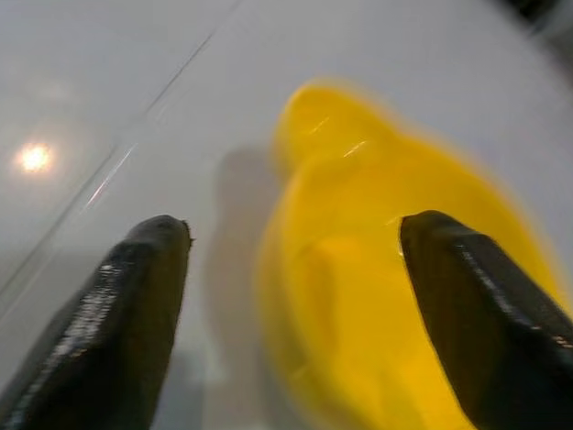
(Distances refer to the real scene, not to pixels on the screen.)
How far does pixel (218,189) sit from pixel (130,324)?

98 mm

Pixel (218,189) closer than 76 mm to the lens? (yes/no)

No

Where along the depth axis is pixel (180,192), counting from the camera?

147 mm

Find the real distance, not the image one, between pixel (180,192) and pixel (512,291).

119 mm

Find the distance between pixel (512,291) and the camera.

62 mm

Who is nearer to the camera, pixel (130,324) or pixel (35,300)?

Pixel (130,324)

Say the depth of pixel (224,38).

203 mm

